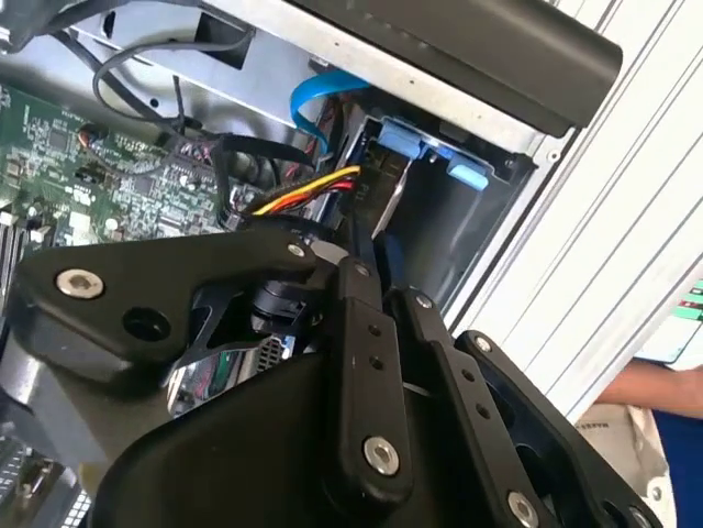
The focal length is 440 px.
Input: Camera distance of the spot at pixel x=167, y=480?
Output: Around 5.4 centimetres
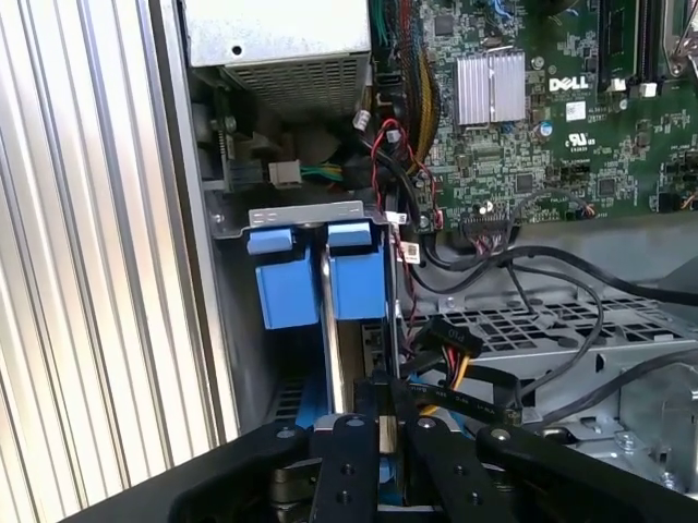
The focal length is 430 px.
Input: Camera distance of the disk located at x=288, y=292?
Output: Around 17.2 centimetres
